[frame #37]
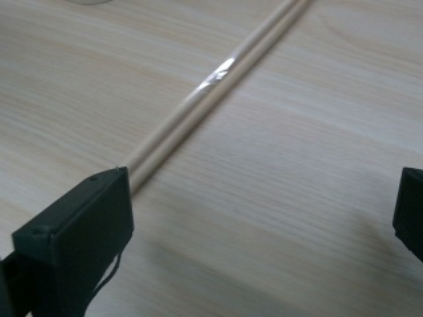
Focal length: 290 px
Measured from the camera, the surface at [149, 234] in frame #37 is 11.1 cm away.
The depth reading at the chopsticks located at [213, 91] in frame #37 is 13.4 cm.
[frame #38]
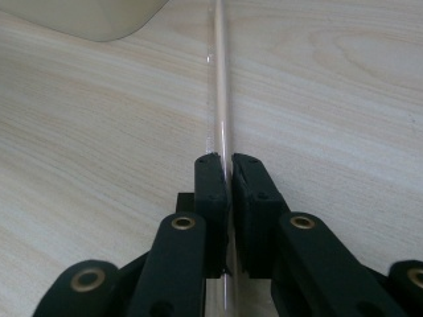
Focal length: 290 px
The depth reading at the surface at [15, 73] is 16.3 cm.
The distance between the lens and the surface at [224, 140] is 11.9 cm.
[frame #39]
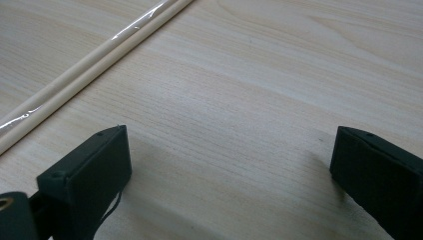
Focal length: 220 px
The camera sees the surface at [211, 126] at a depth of 10.9 cm.
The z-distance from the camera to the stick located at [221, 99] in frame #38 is 13.5 cm.
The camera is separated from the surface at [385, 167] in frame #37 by 10.9 cm.
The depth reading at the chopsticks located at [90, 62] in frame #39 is 12.7 cm.
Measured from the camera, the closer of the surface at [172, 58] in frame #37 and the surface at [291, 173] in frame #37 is the surface at [291, 173] in frame #37.
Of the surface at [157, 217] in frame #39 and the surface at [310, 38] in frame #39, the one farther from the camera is the surface at [310, 38] in frame #39.
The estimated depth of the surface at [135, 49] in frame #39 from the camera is 13.3 cm.
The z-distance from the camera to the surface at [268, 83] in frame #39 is 12.1 cm.
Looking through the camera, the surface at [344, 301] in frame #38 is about 4.9 cm away.
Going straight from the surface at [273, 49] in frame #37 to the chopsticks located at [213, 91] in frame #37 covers 3.8 cm.
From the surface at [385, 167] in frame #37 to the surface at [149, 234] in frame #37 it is 9.6 cm.
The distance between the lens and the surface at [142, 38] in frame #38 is 16.5 cm.
